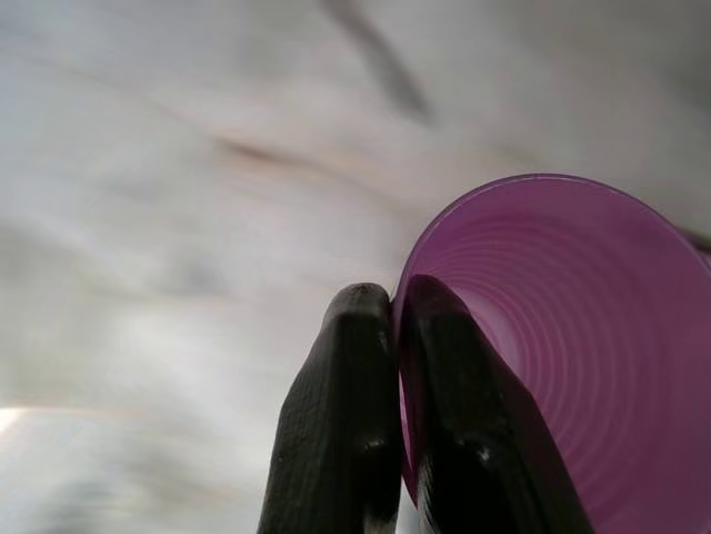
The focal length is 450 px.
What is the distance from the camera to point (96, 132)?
33.18 inches

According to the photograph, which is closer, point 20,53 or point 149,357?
point 149,357

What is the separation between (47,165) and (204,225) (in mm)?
347

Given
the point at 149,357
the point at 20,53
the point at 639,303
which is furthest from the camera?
the point at 20,53

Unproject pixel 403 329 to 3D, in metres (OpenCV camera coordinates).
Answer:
(0.008, 0.011, 0.079)

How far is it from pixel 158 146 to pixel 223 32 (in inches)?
10.23

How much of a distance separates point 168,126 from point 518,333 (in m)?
0.84

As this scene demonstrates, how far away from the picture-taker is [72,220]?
80.7 centimetres

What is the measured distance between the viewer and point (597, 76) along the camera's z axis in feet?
2.61

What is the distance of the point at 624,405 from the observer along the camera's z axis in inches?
4.91

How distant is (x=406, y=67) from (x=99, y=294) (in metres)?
0.68

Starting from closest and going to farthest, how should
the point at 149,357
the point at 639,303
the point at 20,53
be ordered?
the point at 639,303 < the point at 149,357 < the point at 20,53

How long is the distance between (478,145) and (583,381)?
28.00 inches

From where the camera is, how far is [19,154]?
85.2 cm

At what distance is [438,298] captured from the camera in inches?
3.29

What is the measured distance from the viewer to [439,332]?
0.230 feet

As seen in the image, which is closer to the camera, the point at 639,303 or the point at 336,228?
the point at 639,303

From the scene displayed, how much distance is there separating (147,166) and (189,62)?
22.0cm

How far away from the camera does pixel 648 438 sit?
0.12 meters

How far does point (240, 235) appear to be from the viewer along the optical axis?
2.521 ft

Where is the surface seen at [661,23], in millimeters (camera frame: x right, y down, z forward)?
(542, -435, 804)

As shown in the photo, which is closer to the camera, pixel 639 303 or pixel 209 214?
pixel 639 303

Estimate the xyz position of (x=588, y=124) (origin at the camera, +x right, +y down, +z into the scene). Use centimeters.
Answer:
(39.9, -24.8, 78.1)
